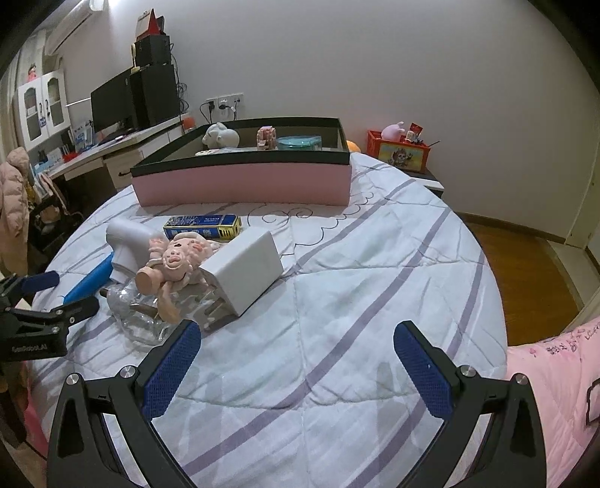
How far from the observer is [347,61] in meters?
0.91

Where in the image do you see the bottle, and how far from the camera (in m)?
(139, 319), 0.133 m

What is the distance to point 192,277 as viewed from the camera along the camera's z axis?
0.476 feet

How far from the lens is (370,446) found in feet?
0.27

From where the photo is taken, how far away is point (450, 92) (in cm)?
88.4

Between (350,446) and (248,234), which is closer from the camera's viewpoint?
(350,446)

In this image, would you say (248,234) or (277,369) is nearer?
(277,369)

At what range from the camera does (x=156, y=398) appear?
0.198 ft

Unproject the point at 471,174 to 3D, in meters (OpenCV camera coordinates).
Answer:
(1.241, -0.586, 1.208)

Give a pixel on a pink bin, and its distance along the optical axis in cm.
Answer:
(244, 184), 24.0 cm

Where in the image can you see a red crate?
(399, 152)

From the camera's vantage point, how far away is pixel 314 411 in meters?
0.10

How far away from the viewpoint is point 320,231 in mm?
208

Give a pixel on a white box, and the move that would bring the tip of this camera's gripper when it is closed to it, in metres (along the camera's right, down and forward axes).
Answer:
(244, 270), offset (-0.033, -0.028, 0.014)

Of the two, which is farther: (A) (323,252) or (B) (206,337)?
(A) (323,252)

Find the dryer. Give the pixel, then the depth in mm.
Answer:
(126, 240), 147 mm

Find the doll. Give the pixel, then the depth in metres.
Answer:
[176, 263], 0.120 metres

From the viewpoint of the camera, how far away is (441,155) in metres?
1.18

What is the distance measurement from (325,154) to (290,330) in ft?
0.54

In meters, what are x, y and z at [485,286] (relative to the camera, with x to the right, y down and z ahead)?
(0.165, 0.025, 0.151)

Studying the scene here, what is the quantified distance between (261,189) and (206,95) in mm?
1371

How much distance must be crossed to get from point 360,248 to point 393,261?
1.21 inches

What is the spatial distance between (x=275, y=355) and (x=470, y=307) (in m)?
0.15
